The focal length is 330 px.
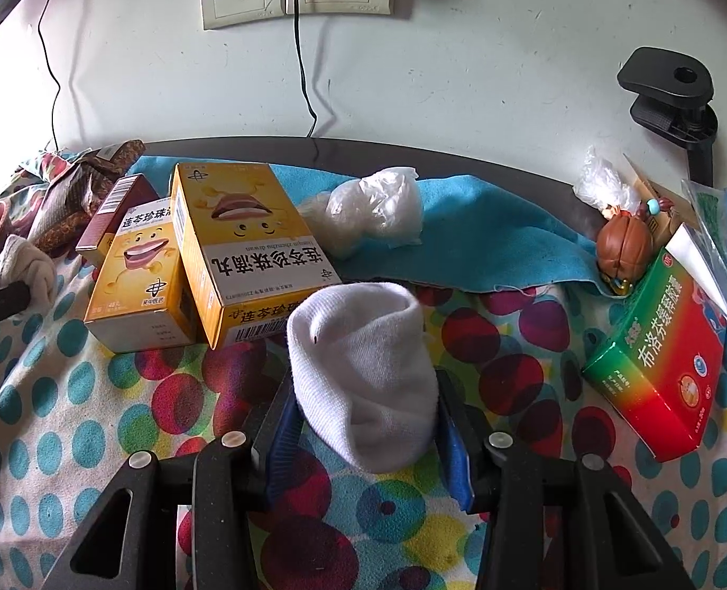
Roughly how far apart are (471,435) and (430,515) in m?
0.043

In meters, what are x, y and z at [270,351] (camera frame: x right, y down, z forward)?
(-0.038, 0.023, 0.128)

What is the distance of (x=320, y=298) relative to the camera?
89 millimetres

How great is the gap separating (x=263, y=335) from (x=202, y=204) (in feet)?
0.192

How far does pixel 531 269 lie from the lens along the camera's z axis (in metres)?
0.152

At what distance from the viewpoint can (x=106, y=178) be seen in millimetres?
177

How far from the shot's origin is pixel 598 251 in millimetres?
158

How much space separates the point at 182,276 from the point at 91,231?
0.091m

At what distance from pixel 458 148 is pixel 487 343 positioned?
194 mm

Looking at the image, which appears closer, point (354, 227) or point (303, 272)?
point (303, 272)

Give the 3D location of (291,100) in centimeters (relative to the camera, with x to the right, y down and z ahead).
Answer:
(-6.5, -17.5, 24.8)

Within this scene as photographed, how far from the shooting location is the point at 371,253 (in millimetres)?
157

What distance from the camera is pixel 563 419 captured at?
0.106 metres

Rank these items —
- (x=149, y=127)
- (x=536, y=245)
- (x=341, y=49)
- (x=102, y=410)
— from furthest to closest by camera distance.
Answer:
(x=149, y=127), (x=341, y=49), (x=536, y=245), (x=102, y=410)

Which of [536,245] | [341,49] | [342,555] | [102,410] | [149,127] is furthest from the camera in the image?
[149,127]

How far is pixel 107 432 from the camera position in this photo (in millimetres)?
102

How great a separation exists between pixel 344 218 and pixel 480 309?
0.075 meters

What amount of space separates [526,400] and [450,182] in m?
0.122

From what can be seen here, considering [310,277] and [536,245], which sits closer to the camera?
[310,277]

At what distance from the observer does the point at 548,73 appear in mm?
182

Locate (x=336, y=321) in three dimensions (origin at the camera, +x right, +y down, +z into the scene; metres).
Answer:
(-0.007, 0.007, 0.086)

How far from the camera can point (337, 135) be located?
0.886ft

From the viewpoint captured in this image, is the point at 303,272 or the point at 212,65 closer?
the point at 303,272
